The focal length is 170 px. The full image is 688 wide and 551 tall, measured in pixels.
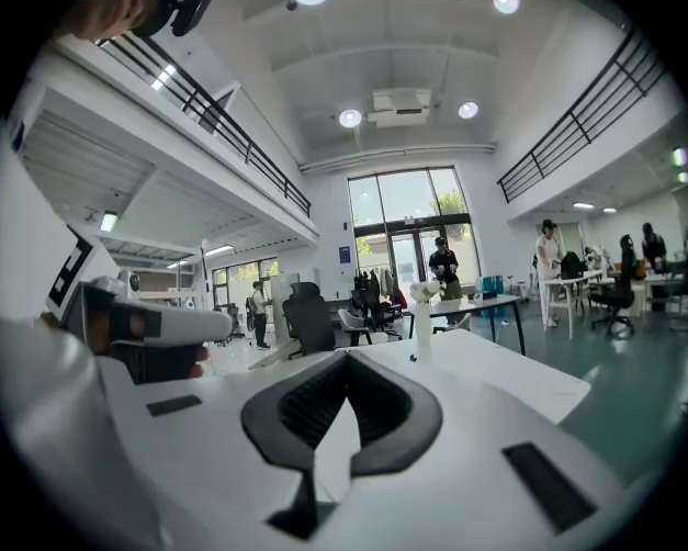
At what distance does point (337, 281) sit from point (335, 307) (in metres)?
0.695

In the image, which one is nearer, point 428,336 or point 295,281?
point 428,336

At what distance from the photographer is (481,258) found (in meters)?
3.544

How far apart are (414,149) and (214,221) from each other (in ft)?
17.027

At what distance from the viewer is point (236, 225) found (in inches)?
113.08

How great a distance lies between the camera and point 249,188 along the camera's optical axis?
1.940 m

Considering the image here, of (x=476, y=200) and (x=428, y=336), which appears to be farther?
(x=476, y=200)

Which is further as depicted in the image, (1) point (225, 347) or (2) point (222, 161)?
(1) point (225, 347)

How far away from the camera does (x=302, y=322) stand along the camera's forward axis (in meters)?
1.253

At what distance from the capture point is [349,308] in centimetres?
419.0

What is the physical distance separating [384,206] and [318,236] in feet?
6.728

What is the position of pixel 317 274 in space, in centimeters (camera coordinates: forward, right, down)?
(436.9, -70.0, -1.4)

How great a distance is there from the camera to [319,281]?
4446 mm

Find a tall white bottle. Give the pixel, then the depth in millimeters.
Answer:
(421, 314), 711 millimeters

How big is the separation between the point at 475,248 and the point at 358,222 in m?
3.363

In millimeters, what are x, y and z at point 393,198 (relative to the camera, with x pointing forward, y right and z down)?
(4394, 1414, -2226)

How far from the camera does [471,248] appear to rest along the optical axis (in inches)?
150.72

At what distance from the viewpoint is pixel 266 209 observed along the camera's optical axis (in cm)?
231.1
